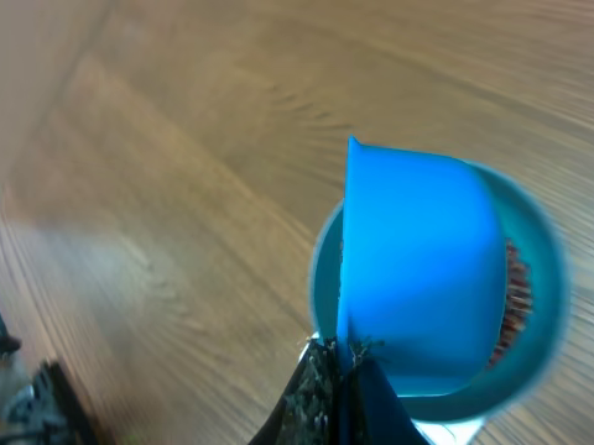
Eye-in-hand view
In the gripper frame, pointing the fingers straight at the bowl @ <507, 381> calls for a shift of 0.097 m right and 0.121 m down.
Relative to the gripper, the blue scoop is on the right.
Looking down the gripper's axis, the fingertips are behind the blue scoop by 0.013 m.
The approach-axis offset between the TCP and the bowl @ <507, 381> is 0.111 m.
